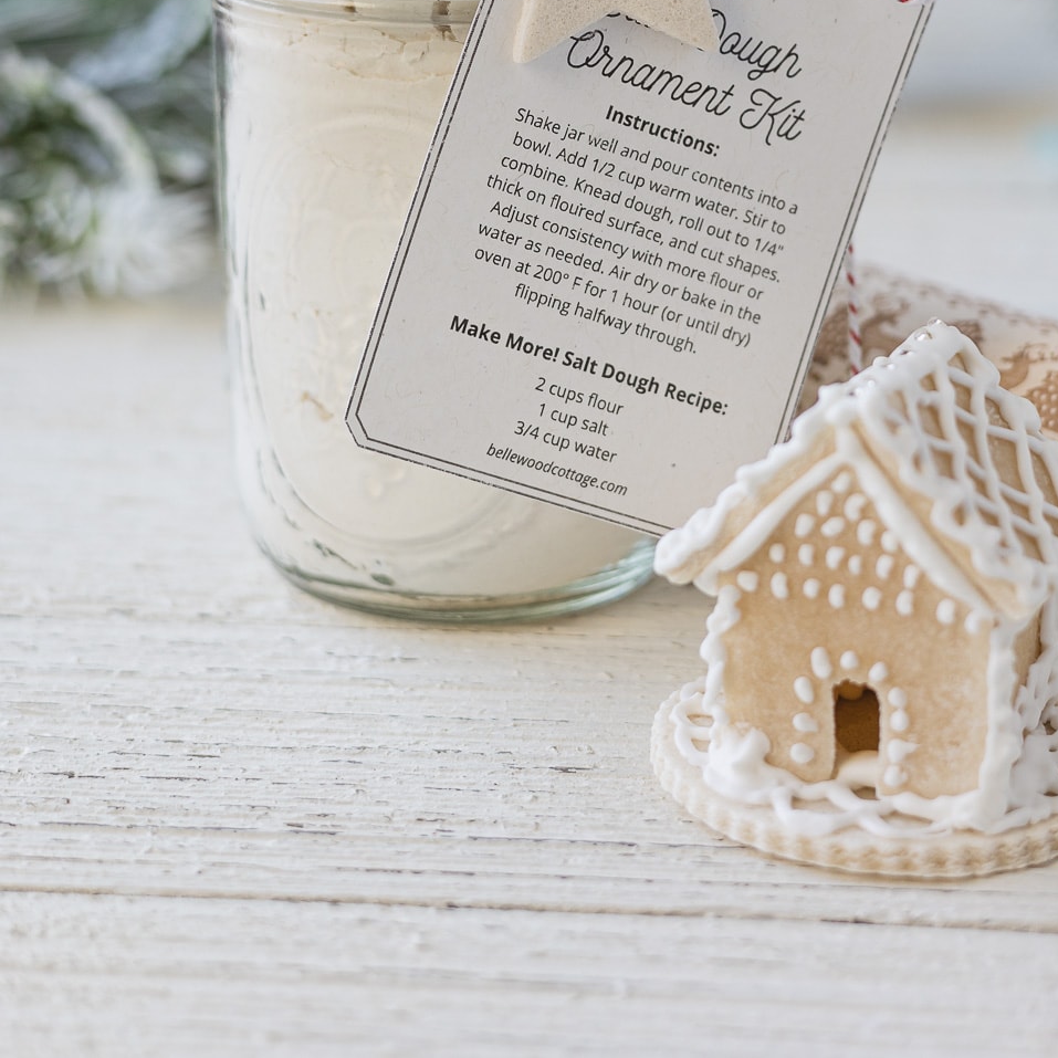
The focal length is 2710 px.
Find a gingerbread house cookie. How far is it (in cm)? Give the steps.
Pixel: (898, 636)
Endpoints: (872, 869), (928, 327)
Size in the image = √((928 - 872)² + (869 - 327)²) = 545 px
Physical size ≈ 7.7 cm
Distance = focal length × physical size / size in the image = 2710 × 7.7 / 545 = 38.3 cm
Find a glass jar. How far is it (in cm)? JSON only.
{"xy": [348, 199], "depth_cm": 42.7}
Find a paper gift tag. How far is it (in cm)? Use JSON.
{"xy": [637, 232], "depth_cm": 41.8}
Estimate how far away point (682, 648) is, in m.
0.45
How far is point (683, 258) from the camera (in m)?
0.42
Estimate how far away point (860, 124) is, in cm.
42.4
